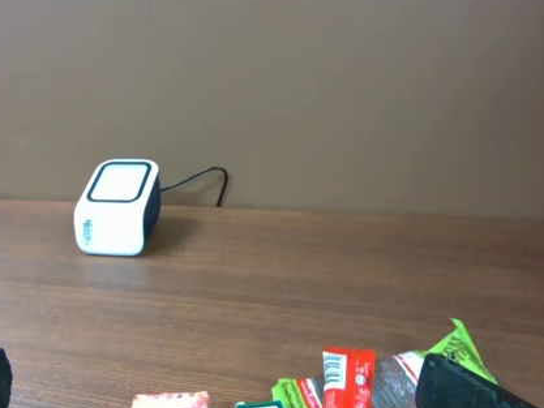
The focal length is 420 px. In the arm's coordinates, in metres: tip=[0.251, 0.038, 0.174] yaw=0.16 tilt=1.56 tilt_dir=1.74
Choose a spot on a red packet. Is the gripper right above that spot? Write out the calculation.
Red packet: at (346, 363)
Going straight down, the gripper lands: below the image
Offset right in the image ≈ 0.079 m
Offset up in the image ≈ 0.138 m
Image right, in the arm's axes = (cos(yaw), sin(yaw)) = (cos(0.16), sin(0.16)) = (0.987, 0.159)
Image up, in the arm's axes = (-sin(yaw), cos(yaw)) = (-0.159, 0.987)
Move = offset right * image right + offset up * image up = 0.079 * (0.987, 0.159) + 0.138 * (-0.159, 0.987) = (0.056, 0.149) m
Target = tip + move = (0.251, 0.038) + (0.056, 0.149) = (0.307, 0.187) m
Length of the move = sqrt(0.056^2 + 0.149^2) = 0.159 m
Lined up (within 0.02 m)? 0.159 >= 0.02, so no
